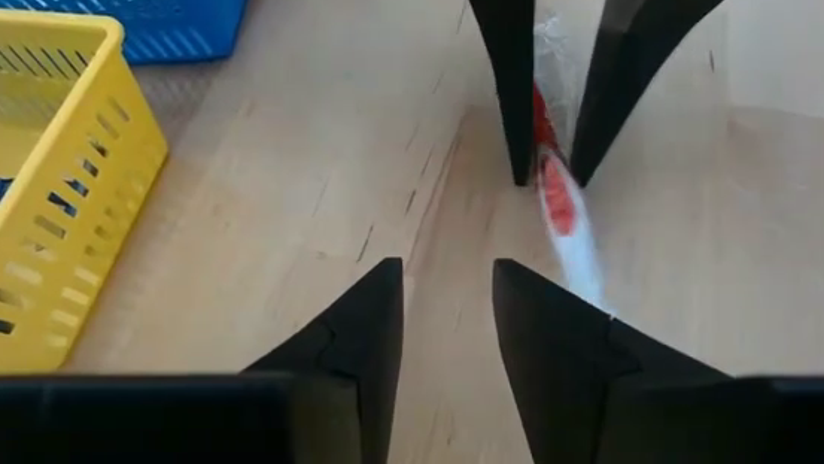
Fingertips to the yellow bin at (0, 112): how far? -> Around 0.206 meters.
